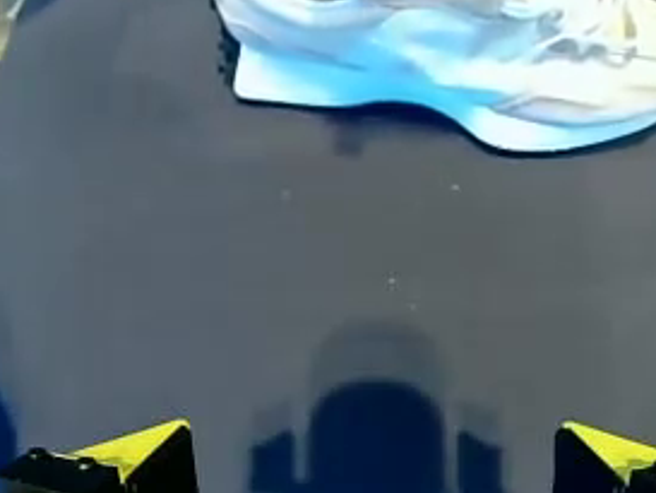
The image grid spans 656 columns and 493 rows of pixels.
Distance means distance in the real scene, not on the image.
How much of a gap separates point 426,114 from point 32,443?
0.318 metres

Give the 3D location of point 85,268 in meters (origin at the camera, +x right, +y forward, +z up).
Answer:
(-0.150, 0.286, -0.013)

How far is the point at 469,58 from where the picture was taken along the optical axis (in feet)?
0.745

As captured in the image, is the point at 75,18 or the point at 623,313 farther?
the point at 75,18

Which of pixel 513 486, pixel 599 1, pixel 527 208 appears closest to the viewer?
pixel 599 1

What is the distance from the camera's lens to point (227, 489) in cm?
24.7

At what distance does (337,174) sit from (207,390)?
139mm

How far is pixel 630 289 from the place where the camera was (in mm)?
247

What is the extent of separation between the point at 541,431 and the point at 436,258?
109mm

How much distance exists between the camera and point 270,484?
9.66 inches

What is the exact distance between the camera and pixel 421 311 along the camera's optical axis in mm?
259

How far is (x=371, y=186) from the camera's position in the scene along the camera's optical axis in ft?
0.912

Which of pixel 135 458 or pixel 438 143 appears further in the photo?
pixel 438 143

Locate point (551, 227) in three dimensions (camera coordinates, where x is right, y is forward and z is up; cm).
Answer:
(12.3, 26.1, 1.1)

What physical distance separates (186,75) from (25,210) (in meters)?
0.143

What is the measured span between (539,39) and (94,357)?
0.296 meters

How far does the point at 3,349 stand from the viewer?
0.920 feet

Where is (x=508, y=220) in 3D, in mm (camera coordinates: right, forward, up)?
(98, 265, 15)

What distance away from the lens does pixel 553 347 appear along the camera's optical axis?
24.5 centimetres

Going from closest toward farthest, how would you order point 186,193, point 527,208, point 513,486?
point 513,486 → point 527,208 → point 186,193

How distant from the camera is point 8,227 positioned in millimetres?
301

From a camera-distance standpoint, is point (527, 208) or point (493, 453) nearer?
point (493, 453)
